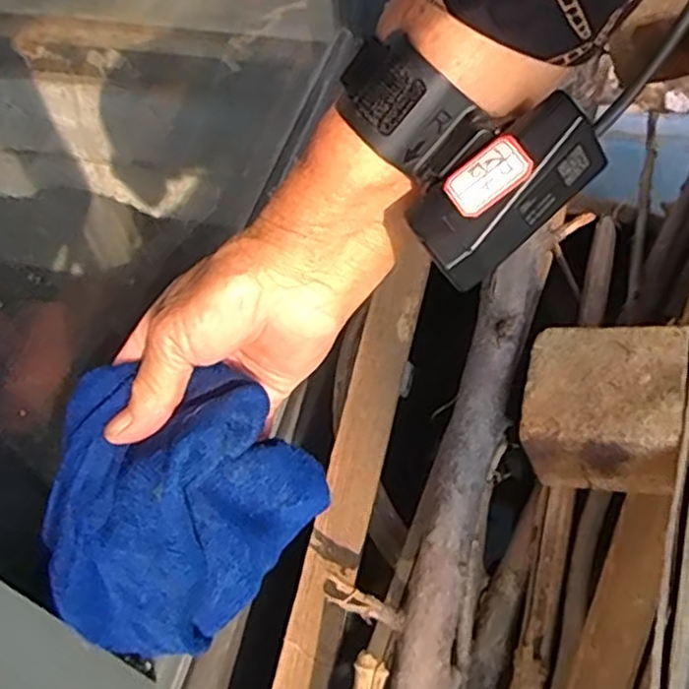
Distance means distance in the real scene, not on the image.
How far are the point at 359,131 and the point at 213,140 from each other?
2.941 feet

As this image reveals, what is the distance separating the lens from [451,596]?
0.41 metres

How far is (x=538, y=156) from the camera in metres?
0.23

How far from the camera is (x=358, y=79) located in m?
0.26

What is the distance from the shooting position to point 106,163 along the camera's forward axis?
3.598 feet

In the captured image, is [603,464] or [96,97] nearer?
[603,464]

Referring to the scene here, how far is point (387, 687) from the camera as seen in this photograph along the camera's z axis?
1.289 feet

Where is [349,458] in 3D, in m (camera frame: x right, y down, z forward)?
(0.004, 0.083, 0.504)

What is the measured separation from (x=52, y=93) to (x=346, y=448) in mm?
736

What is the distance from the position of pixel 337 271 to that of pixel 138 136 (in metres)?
0.84

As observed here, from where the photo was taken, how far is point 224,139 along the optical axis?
43.31 inches

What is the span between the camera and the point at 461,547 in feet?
1.37

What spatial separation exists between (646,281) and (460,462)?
0.718 feet

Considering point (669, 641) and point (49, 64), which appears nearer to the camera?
point (669, 641)

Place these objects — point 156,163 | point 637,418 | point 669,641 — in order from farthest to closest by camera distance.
point 156,163 > point 637,418 > point 669,641

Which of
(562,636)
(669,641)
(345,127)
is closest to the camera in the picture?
(345,127)

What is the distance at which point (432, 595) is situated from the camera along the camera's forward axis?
40.6 cm

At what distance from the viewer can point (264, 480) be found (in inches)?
11.98

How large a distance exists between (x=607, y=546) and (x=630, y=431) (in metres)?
0.12

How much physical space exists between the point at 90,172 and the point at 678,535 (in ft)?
3.45

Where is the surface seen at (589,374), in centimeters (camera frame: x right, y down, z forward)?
(14.9, 1.8, 42.2)

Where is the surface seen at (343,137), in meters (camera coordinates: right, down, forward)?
(-0.001, -0.078, 0.260)

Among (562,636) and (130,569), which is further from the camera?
(562,636)
